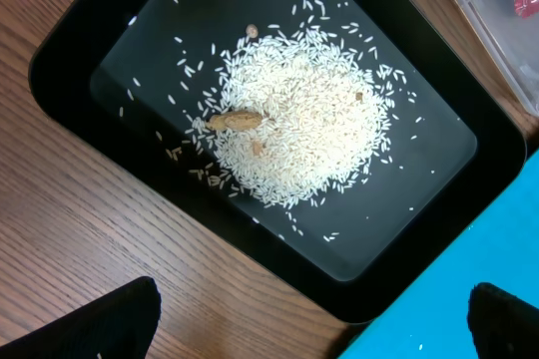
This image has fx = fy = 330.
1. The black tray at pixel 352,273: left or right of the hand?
right
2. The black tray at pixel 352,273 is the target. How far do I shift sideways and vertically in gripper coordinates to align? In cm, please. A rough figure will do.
3 to the right, 12 down
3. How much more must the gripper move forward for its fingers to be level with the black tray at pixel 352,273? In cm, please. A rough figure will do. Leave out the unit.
14
